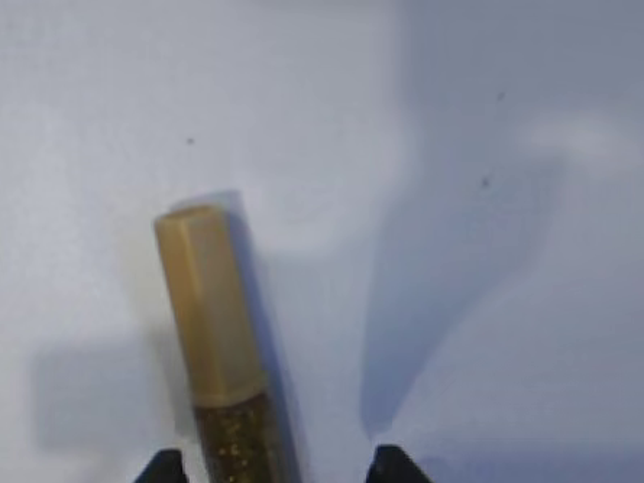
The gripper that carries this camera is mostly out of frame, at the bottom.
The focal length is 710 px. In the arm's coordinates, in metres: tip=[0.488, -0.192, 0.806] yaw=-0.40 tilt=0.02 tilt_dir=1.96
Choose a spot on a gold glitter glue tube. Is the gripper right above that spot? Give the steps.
Gold glitter glue tube: at (240, 479)
Going straight down, the gripper lands at: (272, 457)
Offset right in the picture ≈ -0.006 m
Offset up in the picture ≈ -0.004 m
Picture right, in the arm's axes = (cos(yaw), sin(yaw)) = (cos(-0.40), sin(-0.40)) = (0.921, -0.389)
Picture up, in the arm's axes = (-sin(yaw), cos(yaw)) = (0.389, 0.921)
Move = offset right × picture right + offset up × picture up = -0.006 × (0.921, -0.389) + (-0.004) × (0.389, 0.921) = (-0.007, -0.001) m
Goal = tip + move = (0.488, -0.192) + (-0.007, -0.001) = (0.481, -0.193) m
Distance to move = √((-0.007)² + (-0.001)²) = 0.007 m
Lined up (within 0.02 m)? 0.007 < 0.02, so yes
